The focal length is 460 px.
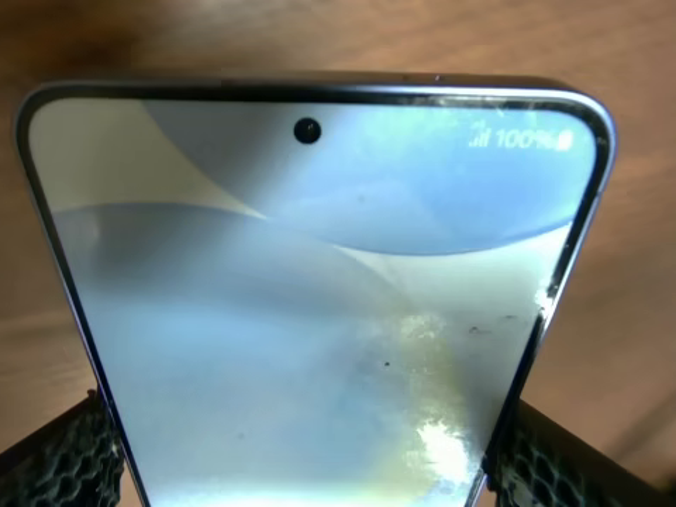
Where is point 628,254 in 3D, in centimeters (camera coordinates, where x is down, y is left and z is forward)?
(0.0, -16.0, 25.9)

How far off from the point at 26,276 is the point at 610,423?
16.10 inches

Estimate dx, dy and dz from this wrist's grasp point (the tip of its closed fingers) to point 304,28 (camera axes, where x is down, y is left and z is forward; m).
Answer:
(-0.102, 0.004, 0.043)

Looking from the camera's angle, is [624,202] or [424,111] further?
[624,202]

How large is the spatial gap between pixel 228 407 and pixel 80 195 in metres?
0.044

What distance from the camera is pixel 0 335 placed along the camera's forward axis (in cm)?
14.9

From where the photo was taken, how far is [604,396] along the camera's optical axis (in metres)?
0.340

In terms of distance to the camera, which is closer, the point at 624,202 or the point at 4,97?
the point at 4,97

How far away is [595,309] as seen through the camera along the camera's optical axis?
27.6 cm

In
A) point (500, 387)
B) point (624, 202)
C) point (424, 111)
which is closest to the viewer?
point (424, 111)

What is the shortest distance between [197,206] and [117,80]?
0.70 inches

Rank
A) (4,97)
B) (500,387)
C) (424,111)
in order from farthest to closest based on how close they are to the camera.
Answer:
(4,97), (500,387), (424,111)

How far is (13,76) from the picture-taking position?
116 millimetres

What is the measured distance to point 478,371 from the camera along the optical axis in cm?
7.8

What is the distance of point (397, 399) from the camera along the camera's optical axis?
3.17 inches

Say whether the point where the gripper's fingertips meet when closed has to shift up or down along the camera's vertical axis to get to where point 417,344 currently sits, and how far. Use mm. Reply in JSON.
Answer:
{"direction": "up", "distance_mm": 19}

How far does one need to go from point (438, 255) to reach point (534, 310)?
0.061ft

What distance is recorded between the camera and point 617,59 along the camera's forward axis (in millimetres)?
188

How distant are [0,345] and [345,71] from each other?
150mm

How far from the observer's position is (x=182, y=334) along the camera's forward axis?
72 mm

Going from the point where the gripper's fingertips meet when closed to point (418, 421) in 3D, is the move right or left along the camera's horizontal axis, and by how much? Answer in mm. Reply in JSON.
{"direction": "right", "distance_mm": 21}

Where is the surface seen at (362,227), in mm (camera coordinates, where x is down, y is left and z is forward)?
(-4, -3, 63)

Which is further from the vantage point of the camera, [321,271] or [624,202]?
[624,202]

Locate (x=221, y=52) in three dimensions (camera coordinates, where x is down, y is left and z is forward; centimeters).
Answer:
(-5.9, 3.4, 13.2)

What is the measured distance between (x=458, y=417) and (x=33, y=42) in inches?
5.32

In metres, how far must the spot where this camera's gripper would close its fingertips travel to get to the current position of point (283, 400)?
0.017

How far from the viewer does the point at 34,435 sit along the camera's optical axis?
68 mm
